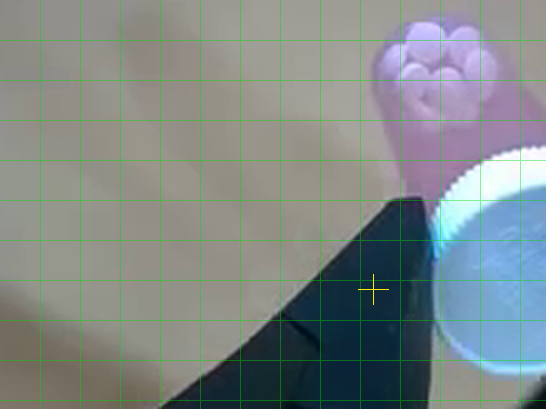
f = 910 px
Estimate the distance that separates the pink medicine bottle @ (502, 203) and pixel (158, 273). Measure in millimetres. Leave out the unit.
135
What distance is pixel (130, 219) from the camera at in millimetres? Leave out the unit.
212
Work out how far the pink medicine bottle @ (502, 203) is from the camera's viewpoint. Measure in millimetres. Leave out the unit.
94
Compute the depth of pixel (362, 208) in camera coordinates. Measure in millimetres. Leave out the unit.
217
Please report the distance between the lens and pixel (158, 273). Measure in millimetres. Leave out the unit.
219
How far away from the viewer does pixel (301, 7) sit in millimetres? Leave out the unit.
195
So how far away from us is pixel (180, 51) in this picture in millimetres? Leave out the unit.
197
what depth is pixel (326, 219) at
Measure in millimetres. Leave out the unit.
218
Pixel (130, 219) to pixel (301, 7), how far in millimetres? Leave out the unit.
60
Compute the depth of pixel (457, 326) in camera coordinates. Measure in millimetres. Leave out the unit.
101
